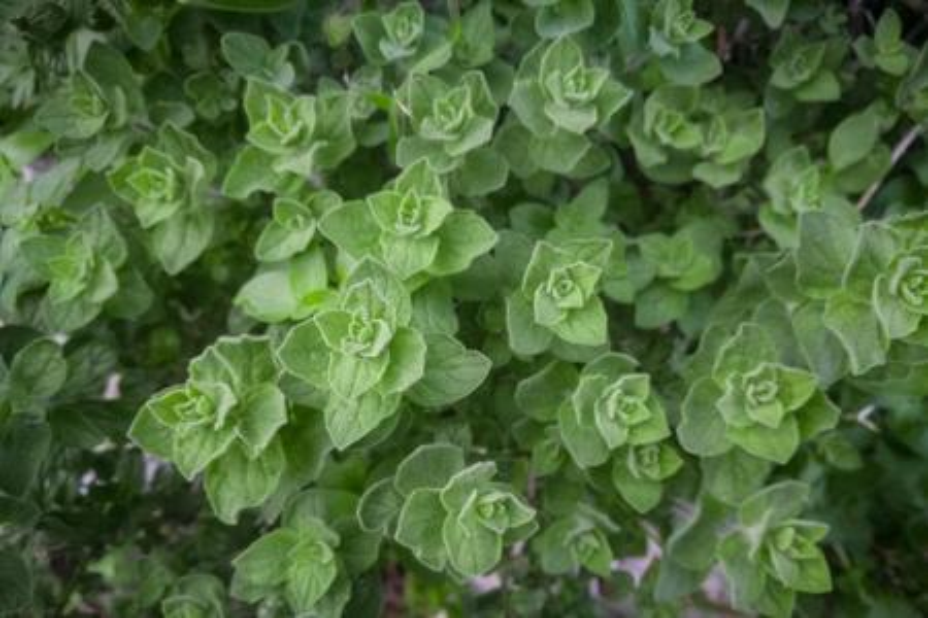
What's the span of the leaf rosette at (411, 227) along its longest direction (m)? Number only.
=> 0.043
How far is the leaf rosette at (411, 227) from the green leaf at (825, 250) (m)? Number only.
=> 0.101
